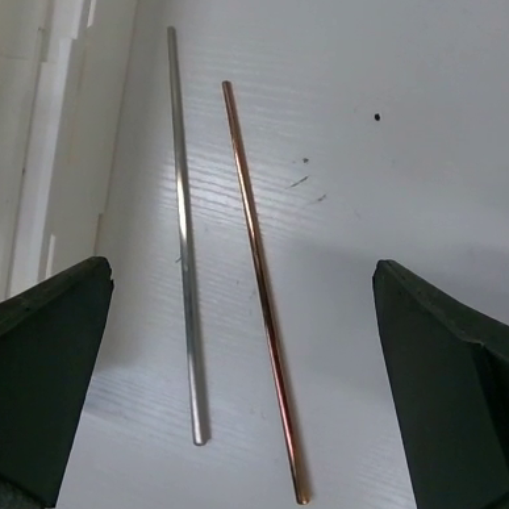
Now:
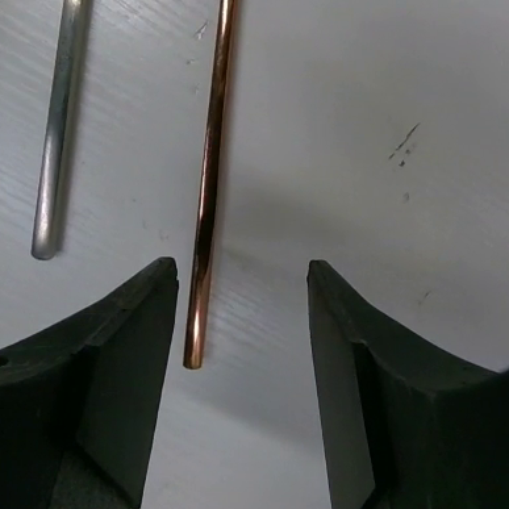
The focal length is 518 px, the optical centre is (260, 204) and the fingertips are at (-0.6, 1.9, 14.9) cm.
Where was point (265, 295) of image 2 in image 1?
[342, 448]
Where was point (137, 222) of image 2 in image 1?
[248, 411]
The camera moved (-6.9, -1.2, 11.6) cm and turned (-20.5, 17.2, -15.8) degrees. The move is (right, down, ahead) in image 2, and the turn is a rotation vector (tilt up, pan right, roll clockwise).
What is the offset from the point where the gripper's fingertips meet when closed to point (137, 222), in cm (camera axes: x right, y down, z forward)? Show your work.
Same point in image 1: (248, 411)
Lens distortion: small
Corrected for the turn = (248, 411) rotated by (20.5, -17.2, 15.8) degrees = (62, 191)
Disparity in x = 62 - 137 = -75 px
Pixels from centre = 62 - 260 = -198 px
Depth = (focal length * move right - pixels from centre * move ahead) / disparity = (518 * (-6.9) - (-198) * 11.6) / (-75) = (-3574.2 - (-2296.8)) / (-75) = -1277.4 / (-75) = 17.0 cm
Right of the camera = (x - centre x) * depth / focal length = (137 - 260) * 17.0 / 518 = -4.0 cm
Down from the camera = (y - centre y) * depth / focal length = (222 - 204) * 17.0 / 518 = 0.6 cm
Offset = (right, down, depth) - fingertips = (-4.0, 0.6, 17.0) - (-0.6, 1.9, 14.9) = (-3.4, -1.3, 2.1) cm
Is that point where the fingertips would close? no
